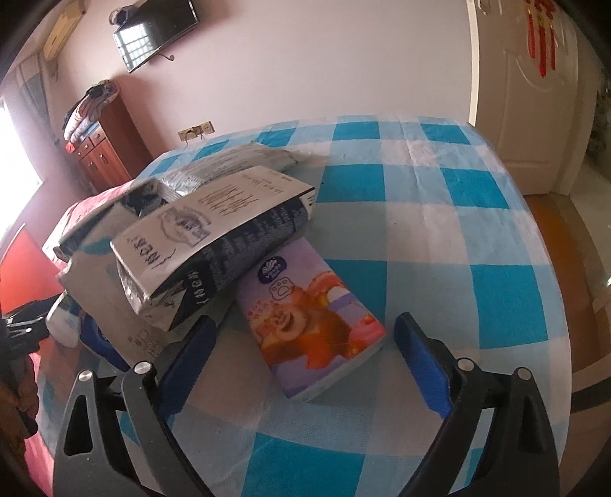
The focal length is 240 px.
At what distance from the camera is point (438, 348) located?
78 mm

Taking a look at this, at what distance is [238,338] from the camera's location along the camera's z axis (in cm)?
13.1

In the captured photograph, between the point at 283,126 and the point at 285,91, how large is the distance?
106.1cm

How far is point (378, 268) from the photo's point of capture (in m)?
0.140

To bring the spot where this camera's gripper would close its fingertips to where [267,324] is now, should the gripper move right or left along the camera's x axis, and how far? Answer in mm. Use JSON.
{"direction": "left", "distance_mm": 20}

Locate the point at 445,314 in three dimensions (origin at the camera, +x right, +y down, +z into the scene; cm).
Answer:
(7.7, 3.4, 11.2)

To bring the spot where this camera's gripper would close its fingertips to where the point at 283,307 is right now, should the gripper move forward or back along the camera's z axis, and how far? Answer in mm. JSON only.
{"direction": "back", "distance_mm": 19}

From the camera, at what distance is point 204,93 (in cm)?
115.3

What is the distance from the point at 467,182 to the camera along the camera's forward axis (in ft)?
0.553

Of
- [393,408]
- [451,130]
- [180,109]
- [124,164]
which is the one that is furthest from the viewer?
[124,164]

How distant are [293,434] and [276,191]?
141 mm

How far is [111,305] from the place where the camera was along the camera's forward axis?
11.4 centimetres

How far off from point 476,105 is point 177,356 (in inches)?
39.53

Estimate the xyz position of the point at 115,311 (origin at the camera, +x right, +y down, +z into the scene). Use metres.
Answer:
(-0.127, 0.038, 0.113)

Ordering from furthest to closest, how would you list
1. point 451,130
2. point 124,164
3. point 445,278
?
point 124,164, point 451,130, point 445,278

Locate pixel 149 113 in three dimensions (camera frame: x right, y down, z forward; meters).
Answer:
(-1.247, -1.099, 1.300)

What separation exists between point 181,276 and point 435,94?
1.343 metres

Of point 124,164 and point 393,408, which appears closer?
point 393,408

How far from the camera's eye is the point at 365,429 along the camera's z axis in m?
0.087

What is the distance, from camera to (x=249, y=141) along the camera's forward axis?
0.304m

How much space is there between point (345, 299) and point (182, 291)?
79 millimetres

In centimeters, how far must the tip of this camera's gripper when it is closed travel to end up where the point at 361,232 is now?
7.0

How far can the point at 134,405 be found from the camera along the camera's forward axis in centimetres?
4.5

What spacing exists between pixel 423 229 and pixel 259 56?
1.350 meters

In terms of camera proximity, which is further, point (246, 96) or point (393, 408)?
point (246, 96)

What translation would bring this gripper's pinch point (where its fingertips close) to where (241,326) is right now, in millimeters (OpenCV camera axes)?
(-42, 8, 7)

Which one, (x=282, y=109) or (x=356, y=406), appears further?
(x=282, y=109)
